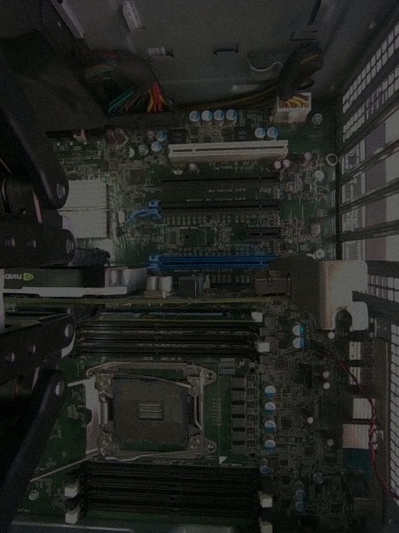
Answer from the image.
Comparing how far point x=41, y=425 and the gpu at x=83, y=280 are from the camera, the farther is the gpu at x=83, y=280.
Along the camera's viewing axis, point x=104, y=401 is 254 mm out.
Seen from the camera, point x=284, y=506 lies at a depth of 250 mm.
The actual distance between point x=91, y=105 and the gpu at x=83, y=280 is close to 129 mm.
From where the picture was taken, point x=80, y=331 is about 255 mm away.
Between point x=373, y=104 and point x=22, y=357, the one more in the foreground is point x=22, y=357.
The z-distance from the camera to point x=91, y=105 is 202 mm.
